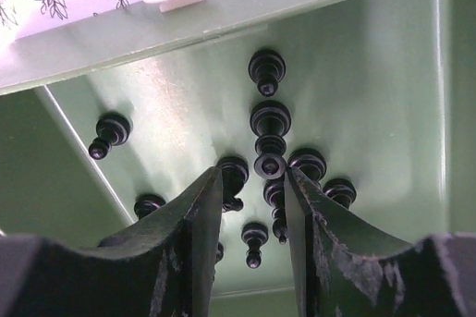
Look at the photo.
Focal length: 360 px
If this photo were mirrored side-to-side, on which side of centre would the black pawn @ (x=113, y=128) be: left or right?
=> right
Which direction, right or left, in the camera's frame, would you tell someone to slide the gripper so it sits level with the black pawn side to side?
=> left
